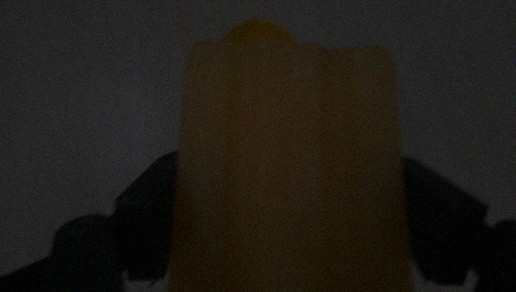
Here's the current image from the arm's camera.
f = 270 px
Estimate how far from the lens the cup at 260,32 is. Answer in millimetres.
181
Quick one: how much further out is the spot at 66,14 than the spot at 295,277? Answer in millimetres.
167
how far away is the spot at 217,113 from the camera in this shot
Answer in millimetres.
79
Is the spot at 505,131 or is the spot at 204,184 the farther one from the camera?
spot at 505,131
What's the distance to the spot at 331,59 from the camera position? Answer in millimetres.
84
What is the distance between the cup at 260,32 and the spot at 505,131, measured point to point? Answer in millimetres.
235
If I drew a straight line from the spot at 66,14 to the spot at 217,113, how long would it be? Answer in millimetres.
251
